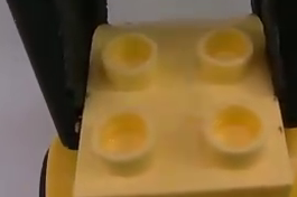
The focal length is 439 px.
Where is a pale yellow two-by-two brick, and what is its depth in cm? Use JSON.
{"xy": [183, 102], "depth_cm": 7.3}
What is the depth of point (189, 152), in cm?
6.9
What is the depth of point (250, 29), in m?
0.081
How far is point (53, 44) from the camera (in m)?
0.064
